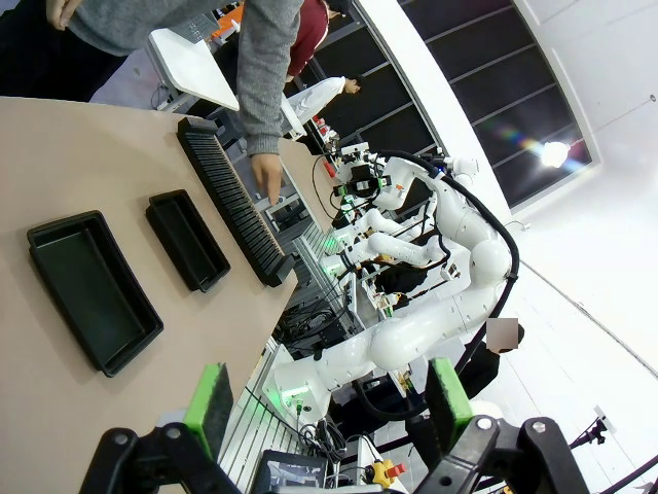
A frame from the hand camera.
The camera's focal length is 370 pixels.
the spot at pixel (542, 216) z distance from camera: 4.46 m.
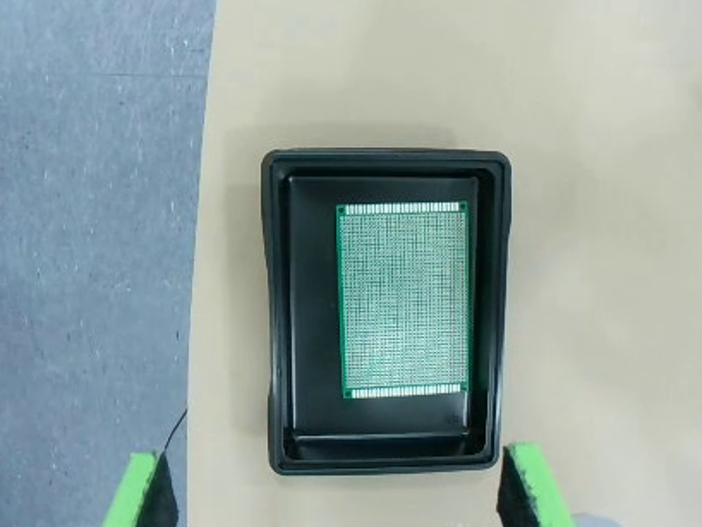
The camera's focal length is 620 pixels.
the spot at pixel (253, 136) z distance from camera: 0.36 m.
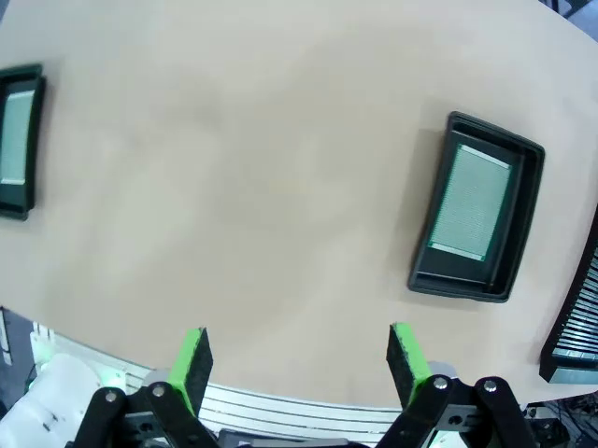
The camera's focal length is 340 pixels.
the spot at pixel (89, 97) z distance from camera: 0.32 m.
